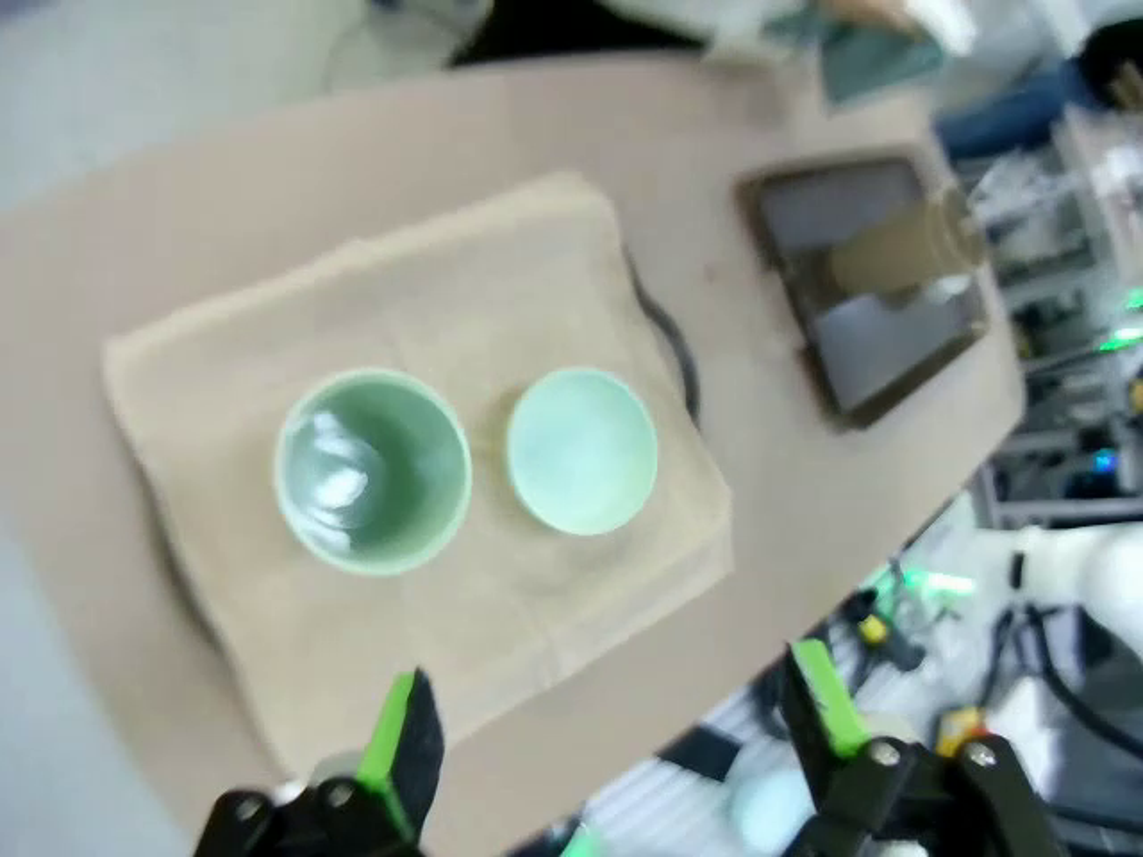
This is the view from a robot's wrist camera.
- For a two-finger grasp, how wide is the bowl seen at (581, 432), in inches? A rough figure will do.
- 4 in
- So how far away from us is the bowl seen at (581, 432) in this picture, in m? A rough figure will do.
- 0.47 m
